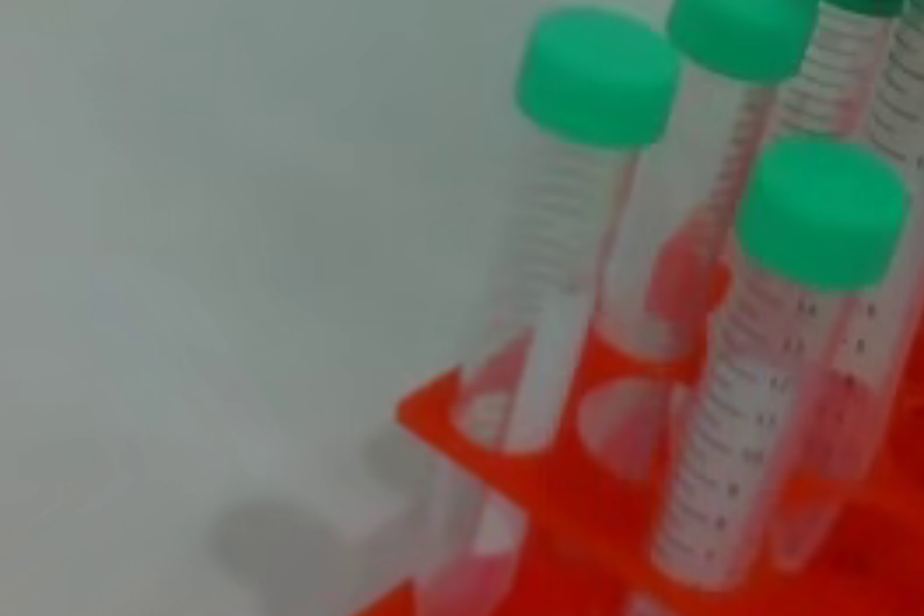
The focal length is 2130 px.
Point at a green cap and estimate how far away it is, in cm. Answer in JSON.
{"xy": [596, 85], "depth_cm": 27.6}
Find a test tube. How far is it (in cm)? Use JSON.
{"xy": [820, 215], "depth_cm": 26.2}
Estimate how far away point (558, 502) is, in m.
0.302
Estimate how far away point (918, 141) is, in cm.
33.9
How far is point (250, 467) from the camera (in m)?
0.370
